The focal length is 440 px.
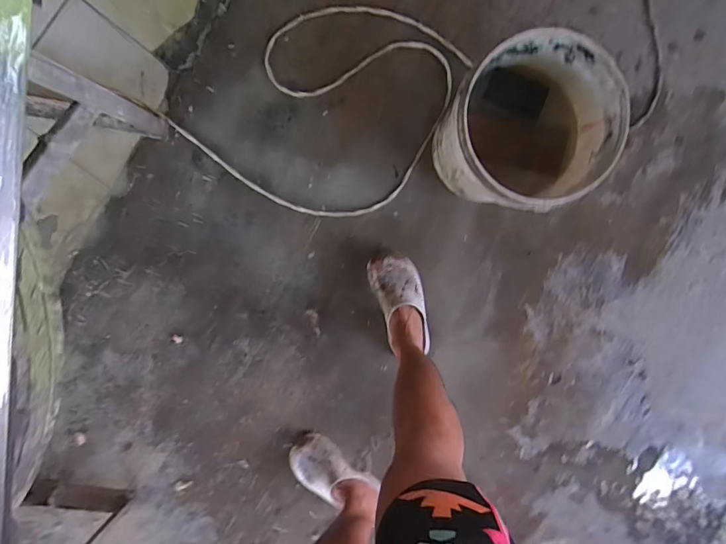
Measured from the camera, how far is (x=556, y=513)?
1.269m

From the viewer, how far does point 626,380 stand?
122.9 centimetres

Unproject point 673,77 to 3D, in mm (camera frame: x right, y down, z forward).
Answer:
(812, -511, 1154)

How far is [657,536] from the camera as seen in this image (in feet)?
4.347

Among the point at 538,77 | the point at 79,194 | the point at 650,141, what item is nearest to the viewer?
the point at 538,77

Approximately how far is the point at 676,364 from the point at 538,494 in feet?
1.735

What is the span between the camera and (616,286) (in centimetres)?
119.5

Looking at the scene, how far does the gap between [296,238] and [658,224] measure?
38.70 inches

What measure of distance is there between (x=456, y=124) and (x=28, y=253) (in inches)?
26.48

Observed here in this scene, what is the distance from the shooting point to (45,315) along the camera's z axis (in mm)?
350

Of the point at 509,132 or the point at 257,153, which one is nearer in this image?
the point at 509,132

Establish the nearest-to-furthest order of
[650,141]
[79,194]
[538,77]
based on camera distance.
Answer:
[538,77], [79,194], [650,141]

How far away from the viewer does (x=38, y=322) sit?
33.9cm

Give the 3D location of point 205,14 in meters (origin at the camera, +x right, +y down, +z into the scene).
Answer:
(-0.367, -0.602, 1.029)

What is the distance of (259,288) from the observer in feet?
3.593

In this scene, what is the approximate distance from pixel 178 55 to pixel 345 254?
1.991ft

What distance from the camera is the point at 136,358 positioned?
1084 millimetres

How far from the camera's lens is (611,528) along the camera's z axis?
50.54 inches

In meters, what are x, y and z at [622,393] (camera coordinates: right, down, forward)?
(0.728, 0.341, 1.235)

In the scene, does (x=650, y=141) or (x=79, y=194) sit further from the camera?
(x=650, y=141)

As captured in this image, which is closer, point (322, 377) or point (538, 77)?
point (538, 77)

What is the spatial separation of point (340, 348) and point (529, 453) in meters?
0.613

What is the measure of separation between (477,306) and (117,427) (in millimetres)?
958
